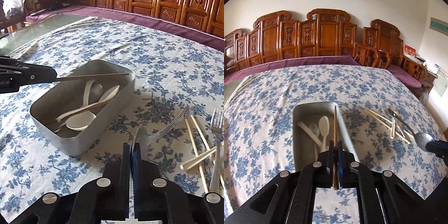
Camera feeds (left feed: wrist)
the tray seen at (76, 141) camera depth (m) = 0.25
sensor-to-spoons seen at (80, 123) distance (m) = 0.30
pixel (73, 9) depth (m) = 1.47
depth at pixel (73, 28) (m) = 0.72
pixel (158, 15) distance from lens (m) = 1.21
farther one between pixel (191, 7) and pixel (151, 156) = pixel (191, 7)
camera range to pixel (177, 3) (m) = 1.07
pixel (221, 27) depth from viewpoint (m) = 0.95
